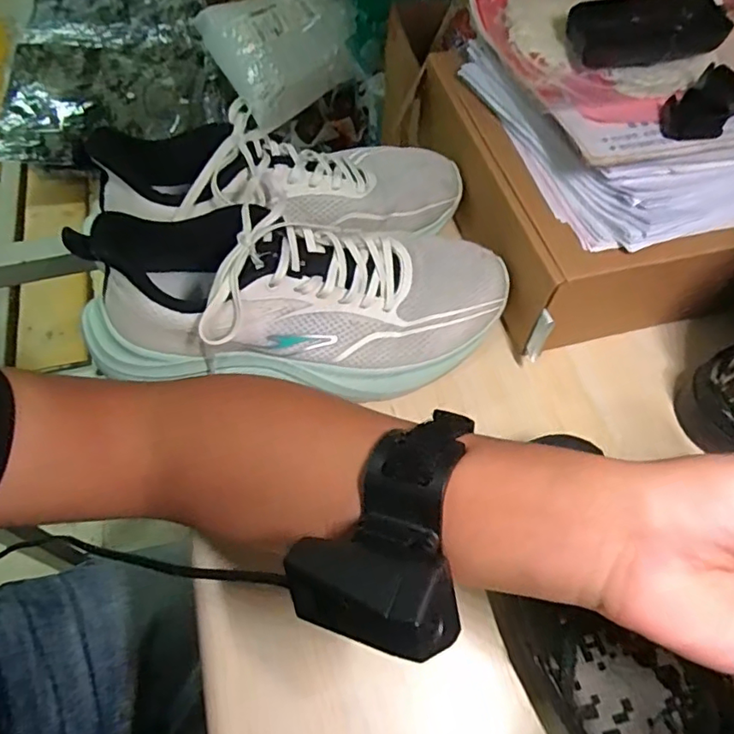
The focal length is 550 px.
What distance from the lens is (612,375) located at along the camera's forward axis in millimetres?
417

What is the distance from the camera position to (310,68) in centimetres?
94.2

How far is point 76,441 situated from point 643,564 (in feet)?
0.805

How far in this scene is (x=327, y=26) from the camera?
3.040ft

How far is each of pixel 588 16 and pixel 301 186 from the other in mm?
241

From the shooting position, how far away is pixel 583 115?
1.228 ft

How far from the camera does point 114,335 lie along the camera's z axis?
1.142 feet

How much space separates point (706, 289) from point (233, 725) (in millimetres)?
420

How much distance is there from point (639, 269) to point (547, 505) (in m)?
0.214

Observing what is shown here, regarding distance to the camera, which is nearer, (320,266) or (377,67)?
(320,266)

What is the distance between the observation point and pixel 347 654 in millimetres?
307

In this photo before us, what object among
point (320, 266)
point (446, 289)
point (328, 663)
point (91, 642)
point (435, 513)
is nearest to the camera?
point (435, 513)

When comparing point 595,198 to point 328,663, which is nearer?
point 328,663

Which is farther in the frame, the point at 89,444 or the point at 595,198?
the point at 595,198

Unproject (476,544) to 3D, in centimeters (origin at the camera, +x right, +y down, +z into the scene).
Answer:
(4.3, 7.0, 21.8)

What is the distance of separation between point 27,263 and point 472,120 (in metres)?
0.443

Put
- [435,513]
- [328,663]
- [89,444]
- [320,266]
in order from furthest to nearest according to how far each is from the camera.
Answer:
1. [320,266]
2. [328,663]
3. [89,444]
4. [435,513]

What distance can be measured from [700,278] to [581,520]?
0.866ft

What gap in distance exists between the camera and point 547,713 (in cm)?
29.3

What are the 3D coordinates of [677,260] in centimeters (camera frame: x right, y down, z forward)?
(20.1, -6.9, 35.7)

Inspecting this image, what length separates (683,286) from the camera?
39.2 cm

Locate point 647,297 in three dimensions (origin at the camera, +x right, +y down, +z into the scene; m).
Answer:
(0.201, -0.050, 0.397)

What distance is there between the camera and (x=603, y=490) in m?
0.206
